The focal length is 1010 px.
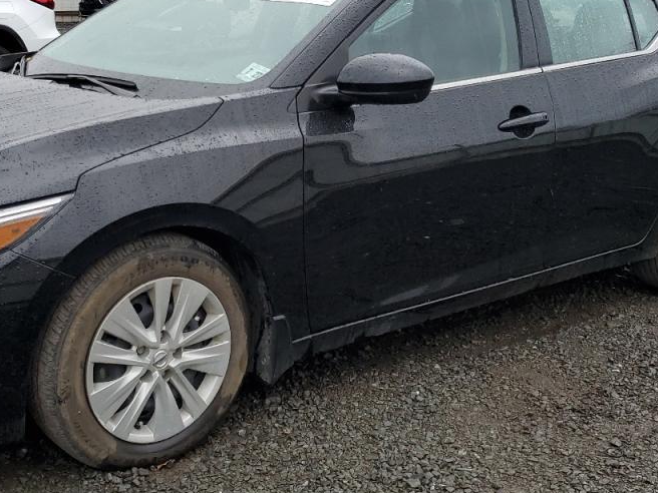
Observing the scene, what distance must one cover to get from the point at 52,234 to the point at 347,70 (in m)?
1.11

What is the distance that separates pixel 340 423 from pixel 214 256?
2.67 feet

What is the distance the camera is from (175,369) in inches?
119

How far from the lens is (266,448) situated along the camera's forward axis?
328cm

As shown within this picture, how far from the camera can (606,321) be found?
4.63 meters

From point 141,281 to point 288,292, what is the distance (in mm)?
552

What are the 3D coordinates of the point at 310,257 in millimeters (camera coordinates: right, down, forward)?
(-62, 34, 3276)

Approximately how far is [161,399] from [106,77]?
1.20m

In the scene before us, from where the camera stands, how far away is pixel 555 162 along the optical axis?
3988 mm

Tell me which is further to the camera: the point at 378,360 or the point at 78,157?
the point at 378,360

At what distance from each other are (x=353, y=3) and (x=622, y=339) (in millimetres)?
1942

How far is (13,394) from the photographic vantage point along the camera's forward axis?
2.75 meters

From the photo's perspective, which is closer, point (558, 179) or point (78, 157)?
point (78, 157)

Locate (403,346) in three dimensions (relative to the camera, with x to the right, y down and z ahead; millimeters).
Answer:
(306, 413, 4210)

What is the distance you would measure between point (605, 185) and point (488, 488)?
5.34 feet

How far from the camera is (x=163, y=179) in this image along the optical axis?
2.90 m

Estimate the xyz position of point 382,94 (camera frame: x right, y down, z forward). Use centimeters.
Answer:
(17, -48, 318)

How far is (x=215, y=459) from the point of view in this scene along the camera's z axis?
3.19 meters

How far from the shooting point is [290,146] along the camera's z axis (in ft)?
10.5

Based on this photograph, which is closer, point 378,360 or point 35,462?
point 35,462

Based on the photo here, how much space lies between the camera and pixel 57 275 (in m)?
2.70
